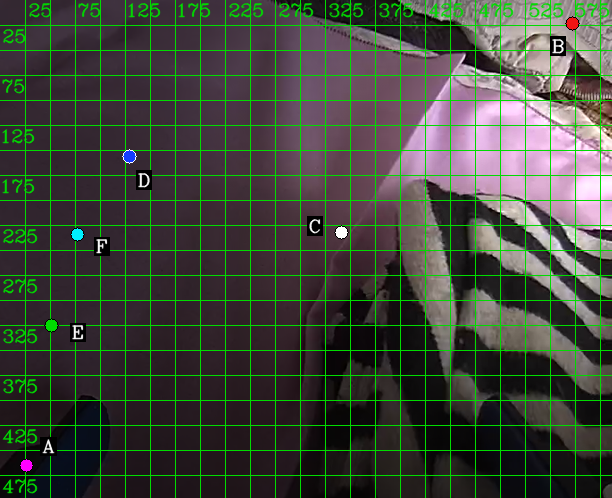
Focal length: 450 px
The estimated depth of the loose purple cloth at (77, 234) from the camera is 6.1 inches.
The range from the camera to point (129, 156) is 7.5 inches.
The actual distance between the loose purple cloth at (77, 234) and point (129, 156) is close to 2.1 inches.
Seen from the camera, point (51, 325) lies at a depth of 5.0 inches.
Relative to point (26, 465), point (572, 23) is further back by 11.2 inches.
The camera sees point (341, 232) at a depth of 7.7 inches.
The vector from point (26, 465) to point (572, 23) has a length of 20.3 inches.
